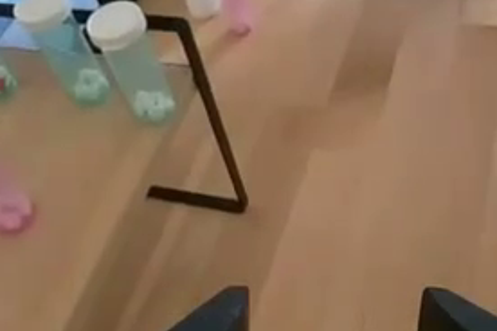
Operator: For horizontal centring in the photo, must the white cap at (116, 26) travel left or right?
Robot: Right
Operator: Is the white cap at (116, 26) more than 3.9 cm wide?
Robot: No
